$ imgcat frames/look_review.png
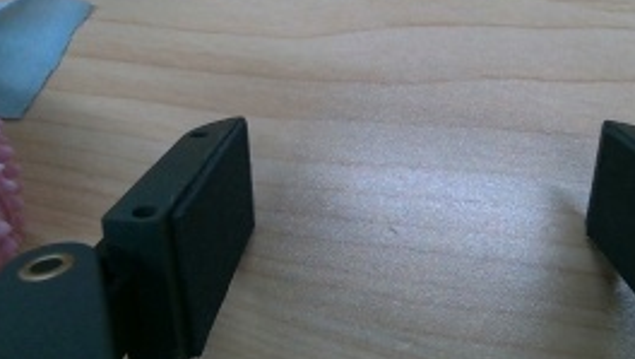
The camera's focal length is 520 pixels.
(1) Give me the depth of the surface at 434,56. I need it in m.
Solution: Depth: 0.120 meters.
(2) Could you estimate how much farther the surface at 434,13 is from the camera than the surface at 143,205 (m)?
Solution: Just about 0.058 meters.
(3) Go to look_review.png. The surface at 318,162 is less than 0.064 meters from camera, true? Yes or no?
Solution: no
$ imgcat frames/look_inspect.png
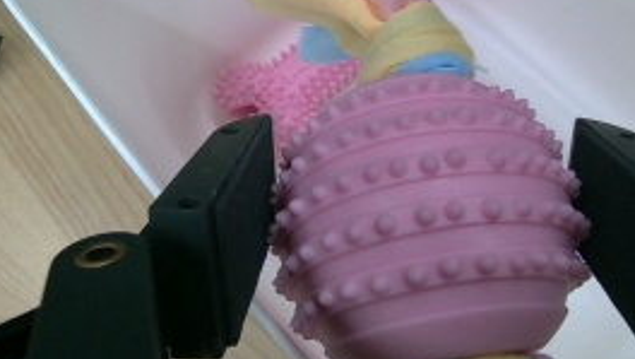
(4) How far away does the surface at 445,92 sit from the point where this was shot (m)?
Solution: I'd estimate 0.078 meters.
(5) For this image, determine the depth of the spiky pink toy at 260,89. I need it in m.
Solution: Looks like 0.248 meters.
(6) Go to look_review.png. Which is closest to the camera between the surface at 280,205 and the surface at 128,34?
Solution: The surface at 280,205 is closer.
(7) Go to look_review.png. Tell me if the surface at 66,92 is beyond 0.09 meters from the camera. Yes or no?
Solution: yes
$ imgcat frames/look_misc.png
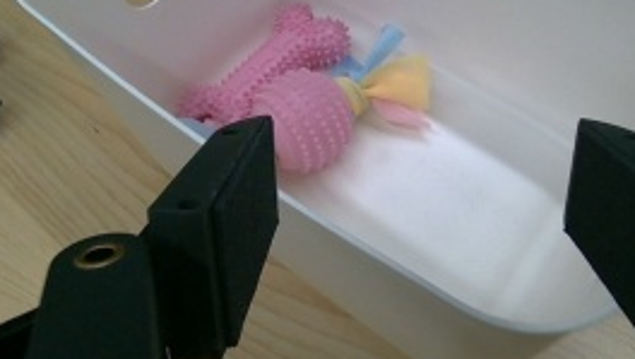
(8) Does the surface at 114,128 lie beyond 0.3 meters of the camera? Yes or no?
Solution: yes
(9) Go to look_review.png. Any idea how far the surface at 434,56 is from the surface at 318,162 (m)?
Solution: 0.038 meters or so.
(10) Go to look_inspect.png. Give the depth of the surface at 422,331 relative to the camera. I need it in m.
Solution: Roughly 0.069 meters from the viewpoint.
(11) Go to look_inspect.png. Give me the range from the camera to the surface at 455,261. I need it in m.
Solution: The depth is 0.067 meters.
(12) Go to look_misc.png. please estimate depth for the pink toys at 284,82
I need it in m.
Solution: I'd estimate 0.288 meters.
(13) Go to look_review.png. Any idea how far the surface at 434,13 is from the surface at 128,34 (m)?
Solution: 0.075 meters
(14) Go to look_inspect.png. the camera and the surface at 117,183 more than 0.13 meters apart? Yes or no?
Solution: yes
